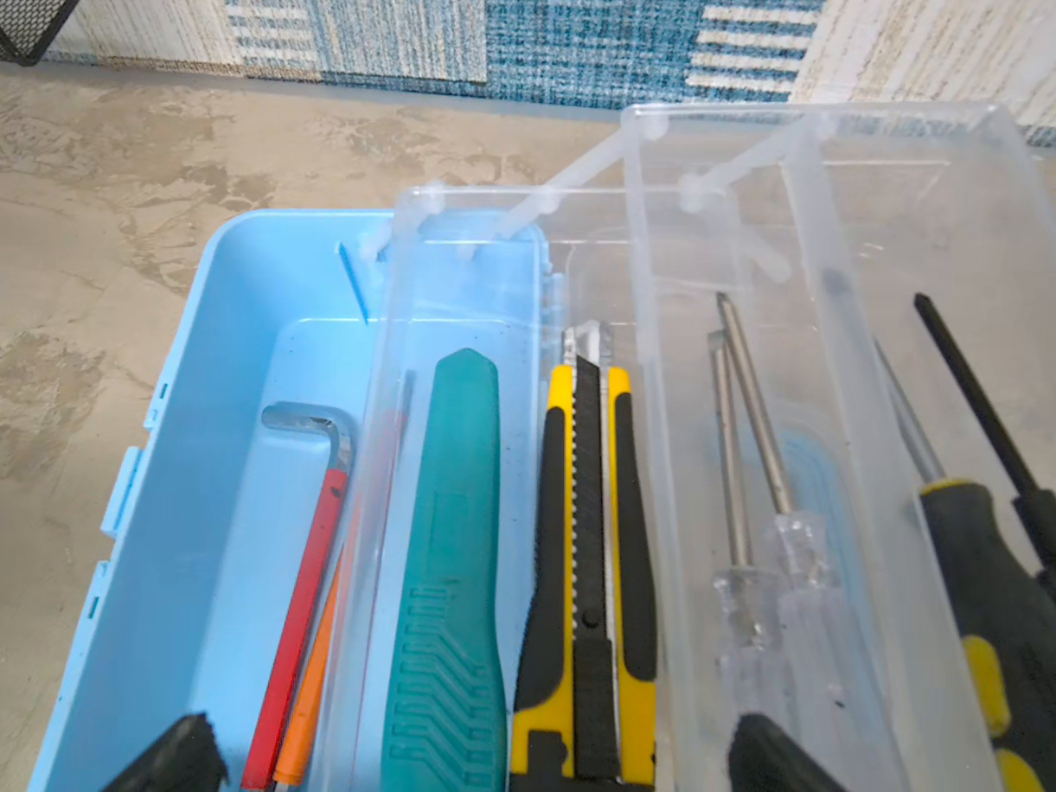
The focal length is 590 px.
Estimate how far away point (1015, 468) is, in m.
0.15
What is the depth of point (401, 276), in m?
0.23
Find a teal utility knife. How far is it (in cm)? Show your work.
Location: (444, 714)
Endpoints: (396, 632), (496, 636)
Span in pixels = √((496 − 396)² + (636 − 632)²) = 100 px
Actual span ≈ 2.9 cm
Depth = focal length × actual span / span in pixels = 590 × 2.9 / 100 = 17.1 cm
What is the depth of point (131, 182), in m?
0.40
